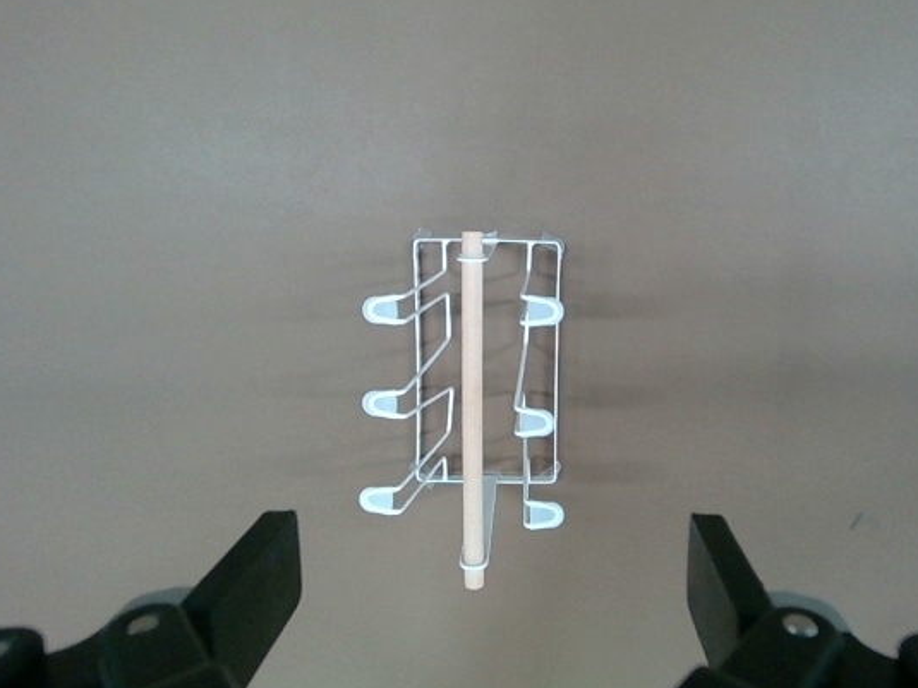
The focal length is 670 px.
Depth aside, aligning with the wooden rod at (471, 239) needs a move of 3.2 centimetres to the left and 7.9 centimetres up.
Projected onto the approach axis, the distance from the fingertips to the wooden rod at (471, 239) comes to 27.5 centimetres.
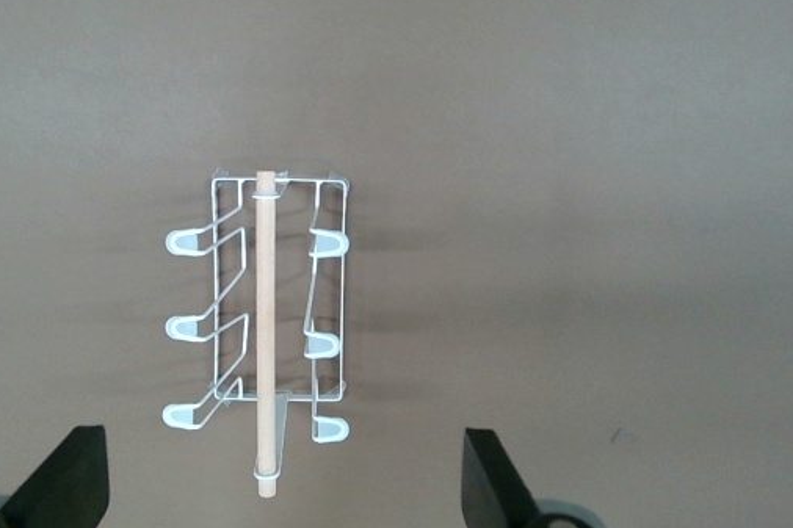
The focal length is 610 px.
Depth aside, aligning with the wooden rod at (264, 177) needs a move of 3.2 centimetres to the left and 7.9 centimetres up.
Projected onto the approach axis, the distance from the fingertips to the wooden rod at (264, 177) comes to 27.6 centimetres.
